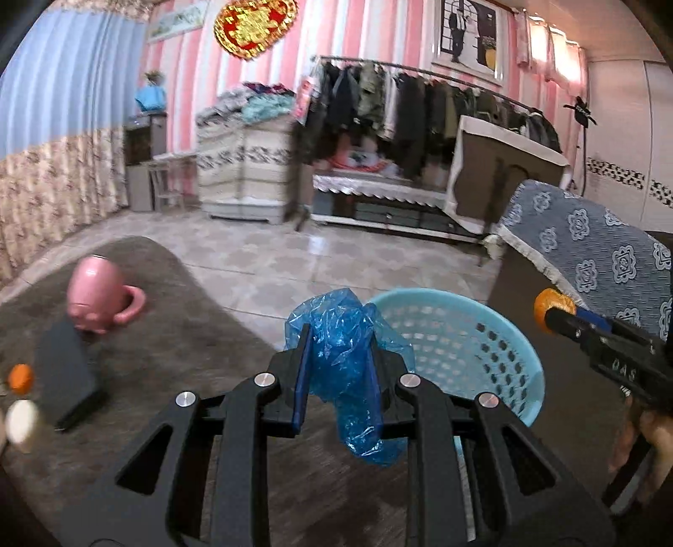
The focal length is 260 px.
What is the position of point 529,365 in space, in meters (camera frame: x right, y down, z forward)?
(0.244, 0.123, 0.244)

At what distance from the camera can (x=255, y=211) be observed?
1.87 meters

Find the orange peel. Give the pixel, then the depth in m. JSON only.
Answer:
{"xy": [547, 301], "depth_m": 0.165}

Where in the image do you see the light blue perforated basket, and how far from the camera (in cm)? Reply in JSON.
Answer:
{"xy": [505, 337], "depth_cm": 30.1}

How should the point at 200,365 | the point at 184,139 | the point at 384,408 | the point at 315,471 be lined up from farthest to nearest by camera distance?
the point at 184,139 > the point at 200,365 > the point at 315,471 > the point at 384,408

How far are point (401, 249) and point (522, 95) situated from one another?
6.691 ft

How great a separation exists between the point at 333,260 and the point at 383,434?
1460mm

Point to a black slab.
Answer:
(67, 370)

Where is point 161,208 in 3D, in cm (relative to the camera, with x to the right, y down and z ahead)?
(-172.9, -59.1, 210.8)

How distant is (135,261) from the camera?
0.32 metres

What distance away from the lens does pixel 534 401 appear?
0.19 metres

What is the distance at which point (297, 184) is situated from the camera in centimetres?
201.2

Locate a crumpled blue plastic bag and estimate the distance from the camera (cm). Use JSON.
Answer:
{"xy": [349, 358], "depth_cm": 10.6}

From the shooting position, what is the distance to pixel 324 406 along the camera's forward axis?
0.19 metres

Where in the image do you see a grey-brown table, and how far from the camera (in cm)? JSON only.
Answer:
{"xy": [177, 337], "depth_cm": 22.2}

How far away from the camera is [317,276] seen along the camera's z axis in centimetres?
133.5

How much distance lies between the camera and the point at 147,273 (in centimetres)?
30.3

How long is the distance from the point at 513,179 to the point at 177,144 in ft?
9.85

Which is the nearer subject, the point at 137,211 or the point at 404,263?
the point at 404,263

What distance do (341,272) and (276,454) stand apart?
1254 millimetres

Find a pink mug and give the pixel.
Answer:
(99, 295)

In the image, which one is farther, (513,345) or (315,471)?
(513,345)

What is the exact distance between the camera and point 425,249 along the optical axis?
1.82m
